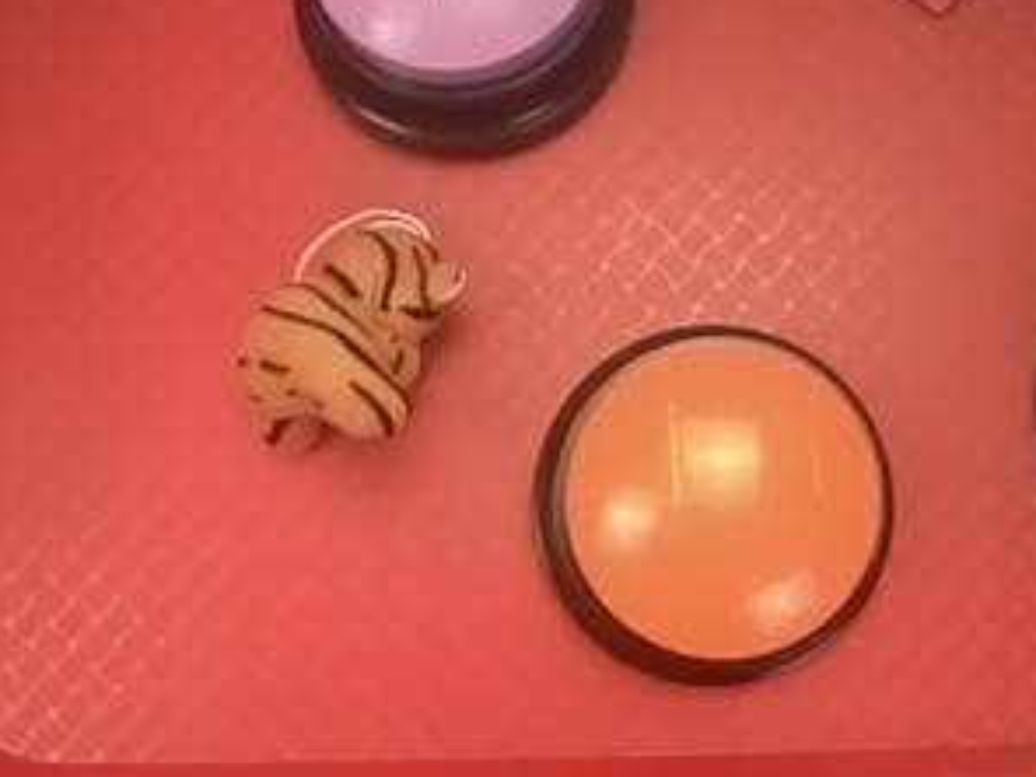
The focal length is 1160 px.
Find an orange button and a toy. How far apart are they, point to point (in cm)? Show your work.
Orange button: pixel (712, 495), depth: about 27.1 cm
Toy: pixel (348, 330), depth: about 27.0 cm
Gap in the image plane: about 9.3 cm
Depth gap = 27.1 - 27.0 = 0.1 cm
Distance = sqrt(gap in the image plane^2 + depth gap^2) = sqrt(9.3^2 + 0.1^2) = 9.3 cm
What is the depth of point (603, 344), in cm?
30.3
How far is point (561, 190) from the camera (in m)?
0.305
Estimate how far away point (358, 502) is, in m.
0.300
